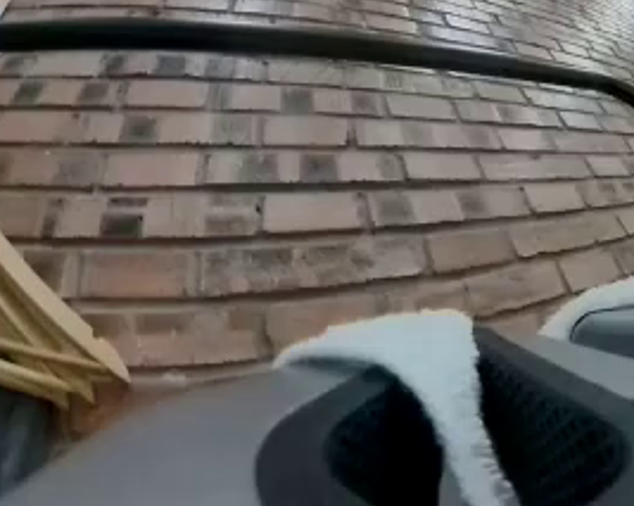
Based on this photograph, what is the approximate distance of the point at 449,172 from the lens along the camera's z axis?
463mm

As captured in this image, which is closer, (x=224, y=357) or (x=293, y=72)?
(x=224, y=357)

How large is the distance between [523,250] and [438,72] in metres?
0.357

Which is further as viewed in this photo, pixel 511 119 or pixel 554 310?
pixel 511 119

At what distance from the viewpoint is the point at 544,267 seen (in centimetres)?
41.3

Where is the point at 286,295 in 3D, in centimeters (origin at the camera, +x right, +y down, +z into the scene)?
(-3.1, 4.2, 38.2)

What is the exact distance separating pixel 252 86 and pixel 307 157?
145mm

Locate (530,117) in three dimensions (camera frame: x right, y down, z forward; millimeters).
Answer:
(377, -240, 535)

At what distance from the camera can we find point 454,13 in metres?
0.669

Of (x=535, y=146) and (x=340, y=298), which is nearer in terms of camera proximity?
(x=340, y=298)

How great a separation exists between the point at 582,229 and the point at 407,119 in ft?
1.062

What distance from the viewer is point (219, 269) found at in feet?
1.272

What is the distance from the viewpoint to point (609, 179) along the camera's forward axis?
49.1 centimetres

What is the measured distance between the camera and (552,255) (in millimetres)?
421

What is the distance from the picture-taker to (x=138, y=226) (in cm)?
39.9

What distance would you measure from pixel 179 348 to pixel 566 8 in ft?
4.634

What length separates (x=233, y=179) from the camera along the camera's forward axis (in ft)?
1.410
